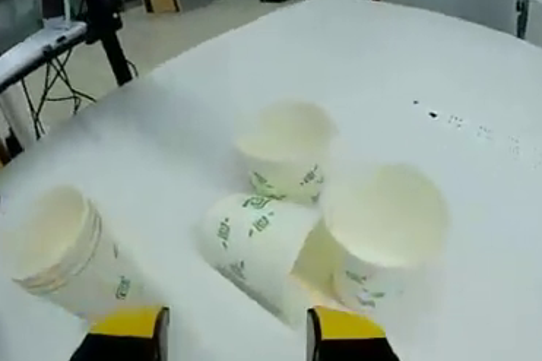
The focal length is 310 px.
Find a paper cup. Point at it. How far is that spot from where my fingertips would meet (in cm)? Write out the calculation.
Where the fingertips would meet: pixel (261, 279), depth: about 12.8 cm
Paper cup: pixel (284, 146), depth: about 20.9 cm
Forward = object depth - fingertip depth = 20.9 - 12.8 = 8.1 cm
Right of the fingertips: about 2.2 cm
Down from the fingertips: about -6.1 cm
Total distance = sqrt(forward^2 + right^2 + down^2) = sqrt(8.1^2 + 2.2^2 + (-6.1)^2) = 10.4 cm
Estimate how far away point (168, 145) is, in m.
0.38
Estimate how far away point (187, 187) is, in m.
0.31
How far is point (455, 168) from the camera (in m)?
0.26
